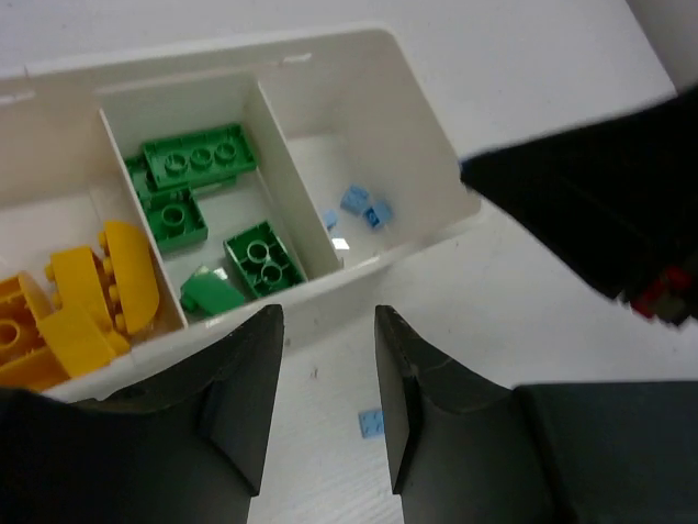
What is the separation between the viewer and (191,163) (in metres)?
0.267

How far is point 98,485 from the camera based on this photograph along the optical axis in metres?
0.044

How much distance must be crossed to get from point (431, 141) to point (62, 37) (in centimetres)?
26.1

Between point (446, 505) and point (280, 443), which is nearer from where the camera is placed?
point (446, 505)

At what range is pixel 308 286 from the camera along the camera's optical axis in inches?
7.78

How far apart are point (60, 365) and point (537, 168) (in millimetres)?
226

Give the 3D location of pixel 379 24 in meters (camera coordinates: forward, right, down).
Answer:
(0.263, 0.018, -0.145)

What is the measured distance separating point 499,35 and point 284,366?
40.2cm

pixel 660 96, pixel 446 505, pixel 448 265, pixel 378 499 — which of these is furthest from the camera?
pixel 660 96

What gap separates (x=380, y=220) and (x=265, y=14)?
20.1cm

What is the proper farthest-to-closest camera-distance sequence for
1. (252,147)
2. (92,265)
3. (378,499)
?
(252,147), (378,499), (92,265)

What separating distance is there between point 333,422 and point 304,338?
0.056m

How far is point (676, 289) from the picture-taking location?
13.1 cm

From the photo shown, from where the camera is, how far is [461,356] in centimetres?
31.8

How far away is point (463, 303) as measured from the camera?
332 mm

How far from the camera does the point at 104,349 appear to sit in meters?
0.188

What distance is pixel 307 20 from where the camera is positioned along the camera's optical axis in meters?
0.369

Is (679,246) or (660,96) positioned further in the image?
(660,96)

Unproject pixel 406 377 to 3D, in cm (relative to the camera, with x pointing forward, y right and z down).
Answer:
(8.4, 1.1, 2.3)

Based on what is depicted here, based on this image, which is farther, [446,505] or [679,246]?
[679,246]

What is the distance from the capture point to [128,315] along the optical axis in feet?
0.719

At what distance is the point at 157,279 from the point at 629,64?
1.888 ft

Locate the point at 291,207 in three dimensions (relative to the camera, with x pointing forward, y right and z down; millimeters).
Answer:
(271, -36, -34)
